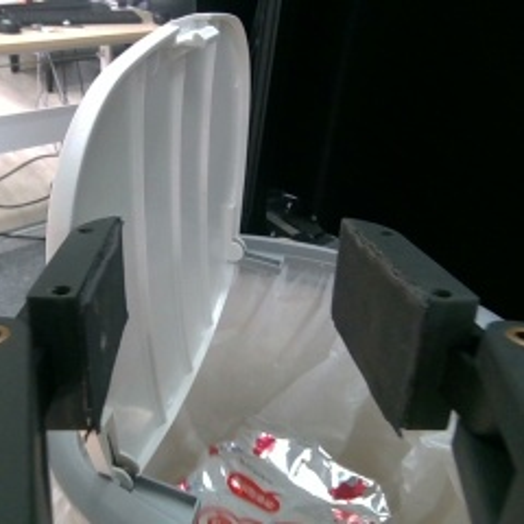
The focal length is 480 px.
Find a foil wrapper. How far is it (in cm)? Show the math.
Location: (267, 479)
Endpoints: (188, 478), (365, 478)
Apparent span = 365 - 188 = 177 px
Real span ~ 10.5 cm
Depth = focal length * real span / apparent span = 480 * 10.5 / 177 = 28.5 cm
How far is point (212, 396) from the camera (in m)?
0.315
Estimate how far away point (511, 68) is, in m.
1.004
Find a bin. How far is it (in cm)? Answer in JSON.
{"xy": [234, 356], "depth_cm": 31.0}
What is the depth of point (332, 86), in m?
1.469
